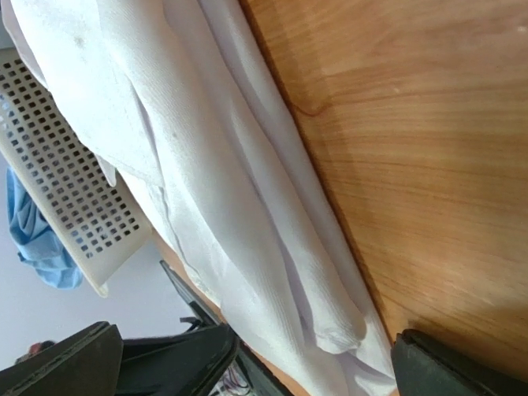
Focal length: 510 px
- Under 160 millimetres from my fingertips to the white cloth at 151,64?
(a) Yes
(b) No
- (a) Yes
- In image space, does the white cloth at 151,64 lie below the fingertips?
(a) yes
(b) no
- (b) no
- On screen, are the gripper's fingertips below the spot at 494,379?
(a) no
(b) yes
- (a) no
